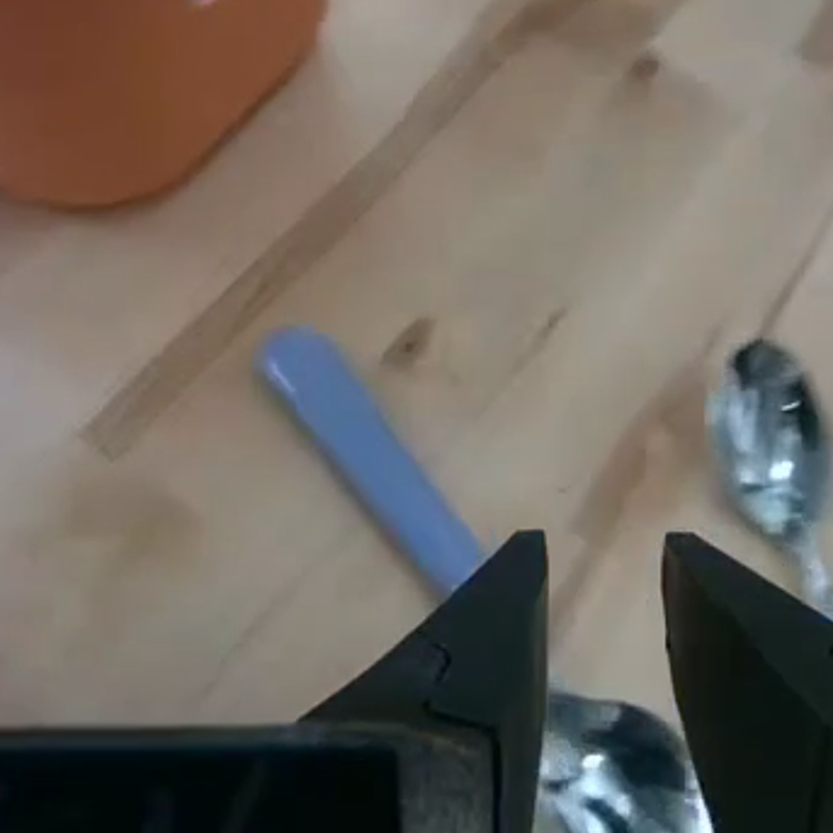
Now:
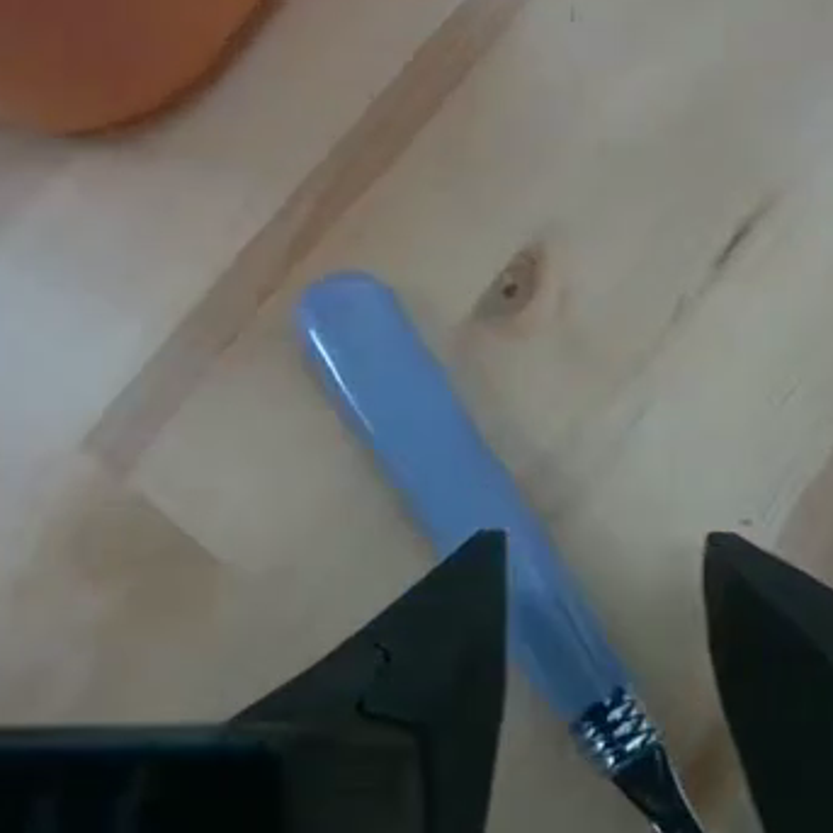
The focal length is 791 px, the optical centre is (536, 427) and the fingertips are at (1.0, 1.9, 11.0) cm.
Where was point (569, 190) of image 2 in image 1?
[445, 286]
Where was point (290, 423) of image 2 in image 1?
[252, 428]
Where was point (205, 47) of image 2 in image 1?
[187, 156]
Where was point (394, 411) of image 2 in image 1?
[337, 422]
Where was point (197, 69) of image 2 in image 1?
[180, 171]
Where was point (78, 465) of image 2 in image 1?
[77, 448]
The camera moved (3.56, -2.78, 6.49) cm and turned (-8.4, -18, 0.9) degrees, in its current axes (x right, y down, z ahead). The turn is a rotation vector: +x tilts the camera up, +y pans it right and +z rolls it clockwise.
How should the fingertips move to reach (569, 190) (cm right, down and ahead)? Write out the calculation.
In image 1: (445, 286)
Lens distortion: small
Corrected for the turn = (445, 286) rotated by (8.4, 18, -0.9) degrees = (694, 158)
Shift in x = 694 - 569 = 125 px
Pixels from centre = 694 - 536 = 158 px
Depth = (focal length * move right - pixels from centre * move ahead) / shift = (791 * 3.56 - 158 * 6.49) / 125 = (2815.96 - 1025.42) / 125 = 1790.54 / 125 = 14.3 cm
Right of the camera = (x - centre x) * depth / focal length = (569 - 536) * 14.3 / 791 = 0.6 cm
Down from the camera = (y - centre y) * depth / focal length = (190 - 427) * 14.3 / 791 = -4.3 cm
From the fingertips = (right, down, depth) - fingertips = (0.6, -4.3, 14.3) - (1.0, 1.9, 11.0) = (-0.4, -6.2, 3.3) cm
Between the fingers? no
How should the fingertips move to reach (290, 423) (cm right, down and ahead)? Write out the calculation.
In image 1: (252, 428)
Lens distortion: small
Corrected for the turn = (252, 428) rotated by (8.4, 18, -0.9) degrees = (510, 316)
Shift in x = 510 - 290 = 220 px
Pixels from centre = 510 - 536 = -26 px
Depth = (focal length * move right - pixels from centre * move ahead) / shift = (791 * 3.56 - (-26) * 6.49) / 220 = (2815.96 - (-168.74)) / 220 = 2984.7 / 220 = 13.6 cm
Right of the camera = (x - centre x) * depth / focal length = (290 - 536) * 13.6 / 791 = -4.2 cm
Down from the camera = (y - centre y) * depth / focal length = (423 - 427) * 13.6 / 791 = -0.1 cm
From the fingertips = (right, down, depth) - fingertips = (-4.2, -0.1, 13.6) - (1.0, 1.9, 11.0) = (-5.2, -2.0, 2.6) cm
Between the fingers? no
